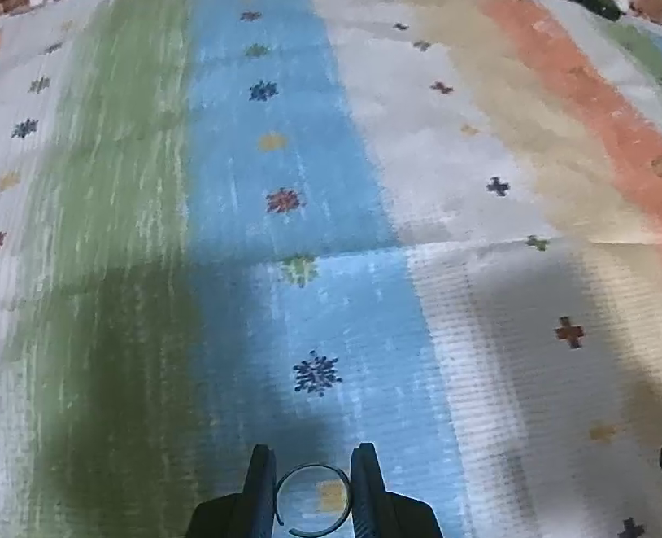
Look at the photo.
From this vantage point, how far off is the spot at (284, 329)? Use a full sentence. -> Along the camera's viewing axis, the spot at (284, 329) is 24.6cm out.
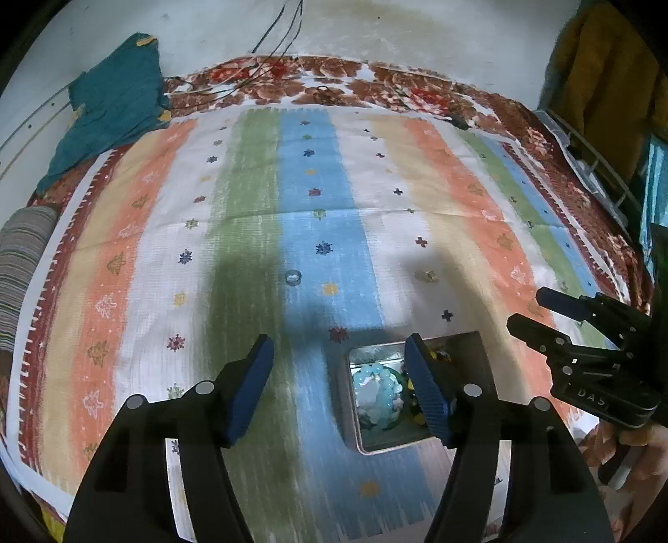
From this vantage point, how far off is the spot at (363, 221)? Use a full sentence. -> Along the camera's viewing axis, the spot at (363, 221) is 36.6cm out.
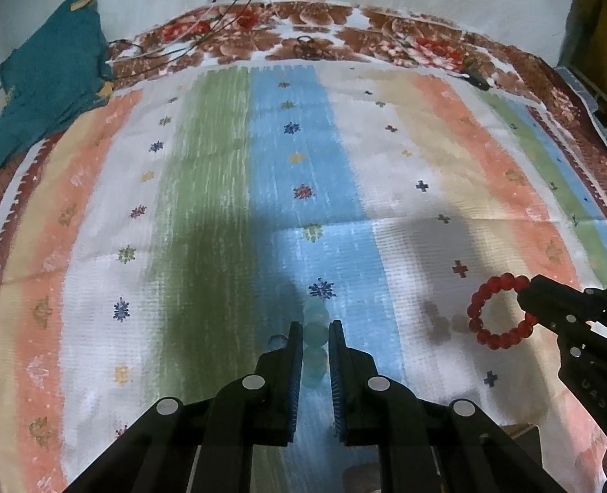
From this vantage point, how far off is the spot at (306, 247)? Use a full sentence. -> Along the camera's viewing axis, the spot at (306, 247) is 25.7cm out.
